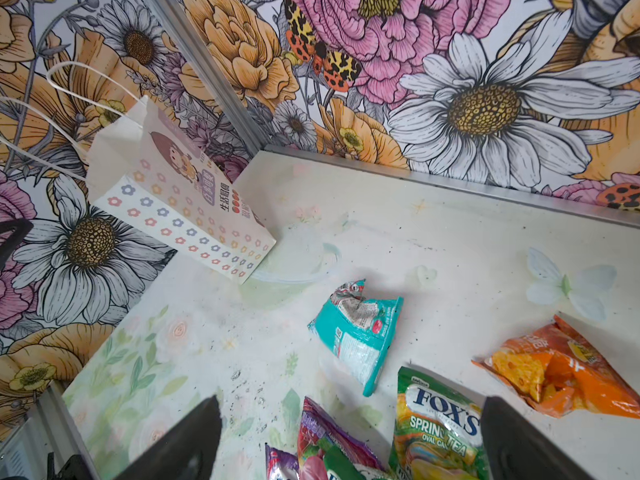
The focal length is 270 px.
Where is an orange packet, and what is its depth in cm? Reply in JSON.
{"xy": [548, 365], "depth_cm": 28.3}
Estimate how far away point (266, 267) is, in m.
0.569
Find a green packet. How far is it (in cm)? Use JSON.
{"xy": [436, 456], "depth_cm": 29.4}
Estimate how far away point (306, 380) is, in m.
0.430
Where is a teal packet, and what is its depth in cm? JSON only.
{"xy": [355, 324], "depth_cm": 37.8}
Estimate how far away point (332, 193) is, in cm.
61.5
